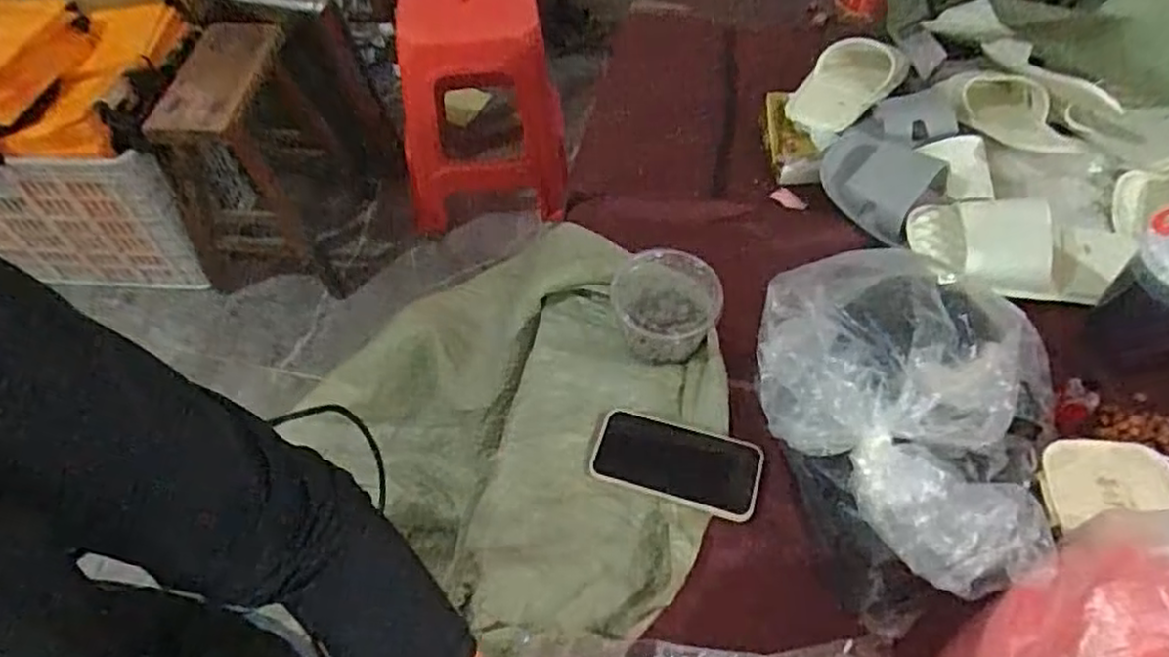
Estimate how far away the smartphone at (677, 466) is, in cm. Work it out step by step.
Edges: (594, 443), (760, 487)
Real size parallel to the image plane ~ 17.1 cm
Size in the image = sqrt((760 - 594)**2 + (487 - 443)**2) = 172 px
Focal length ~ 720 px
Distance = focal length * real size / size in the image = 720 * 17.1 / 172 = 71.6 cm
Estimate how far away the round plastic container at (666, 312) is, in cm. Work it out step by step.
Edges: (664, 248), (664, 363)
Real size parallel to the image plane ~ 12.7 cm
Size in the image = 363 - 248 = 115 px
Distance = focal length * real size / size in the image = 720 * 12.7 / 115 = 79.5 cm
